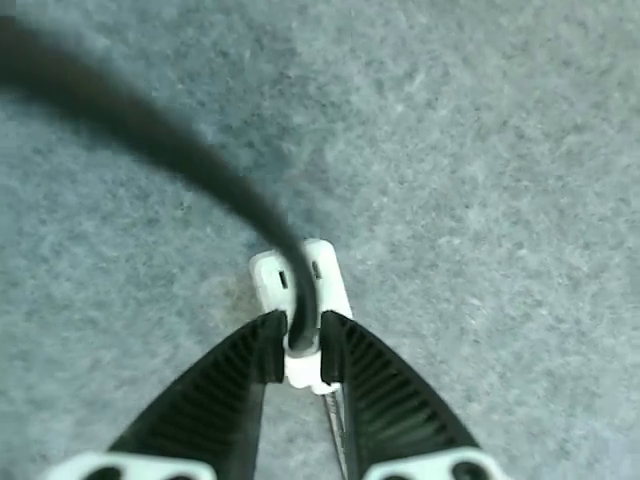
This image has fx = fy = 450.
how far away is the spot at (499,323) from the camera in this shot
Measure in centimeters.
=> roughly 18.5 centimeters
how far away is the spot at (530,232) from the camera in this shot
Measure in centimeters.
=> roughly 18.5 centimeters
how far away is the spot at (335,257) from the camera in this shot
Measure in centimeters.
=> roughly 16.1 centimeters
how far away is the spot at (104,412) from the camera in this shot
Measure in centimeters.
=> roughly 15.3 centimeters
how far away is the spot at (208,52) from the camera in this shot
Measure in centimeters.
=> roughly 15.2 centimeters
